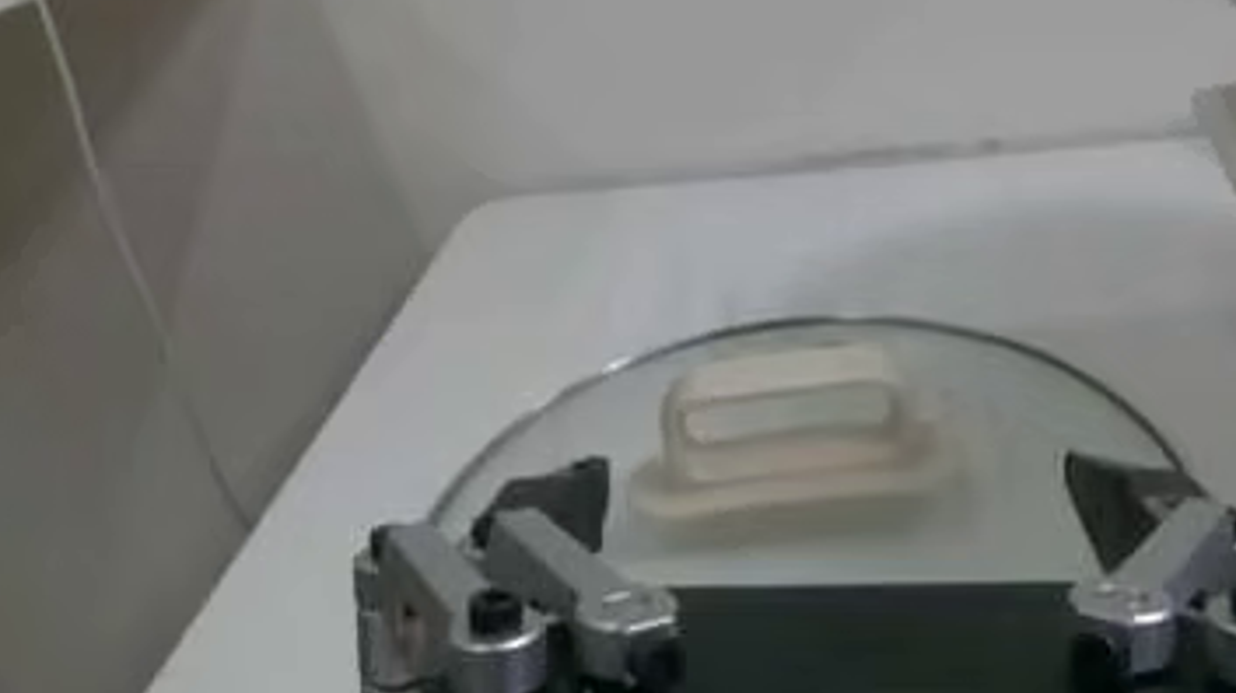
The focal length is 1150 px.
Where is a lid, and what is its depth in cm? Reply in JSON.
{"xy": [835, 453], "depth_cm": 39.8}
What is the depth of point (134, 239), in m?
0.77
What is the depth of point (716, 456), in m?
0.40
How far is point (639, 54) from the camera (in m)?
0.71
